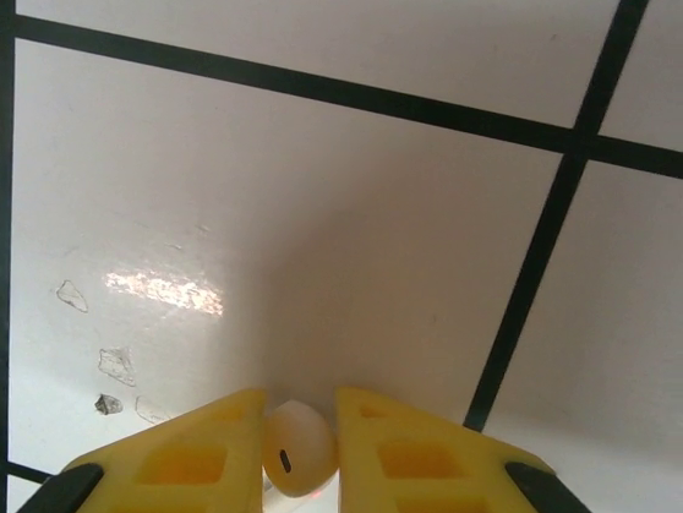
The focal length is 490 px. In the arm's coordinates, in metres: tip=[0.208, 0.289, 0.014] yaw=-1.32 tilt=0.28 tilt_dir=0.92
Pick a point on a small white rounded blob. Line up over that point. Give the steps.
Small white rounded blob: pixel (298, 445)
Where the gripper would land: (301, 413)
Offset right in the image ~ 0.001 m
Offset up in the image ~ -0.001 m
Image right, in the arm's axes = (cos(yaw), sin(yaw)) = (cos(-1.32), sin(-1.32)) = (0.248, -0.969)
Image up, in the arm's axes = (-sin(yaw), cos(yaw)) = (0.969, 0.248)
Move = offset right * image right + offset up * image up = 0.001 * (0.248, -0.969) + (-0.001) * (0.969, 0.248) = (-0.001, -0.001) m
Target = tip + move = (0.208, 0.289) + (-0.001, -0.001) = (0.207, 0.288) m
Length of the move = sqrt((-0.001)**2 + (-0.001)**2) = 0.001 m
Lined up already (within 0.02 m)? 0.001 < 0.02, so yes
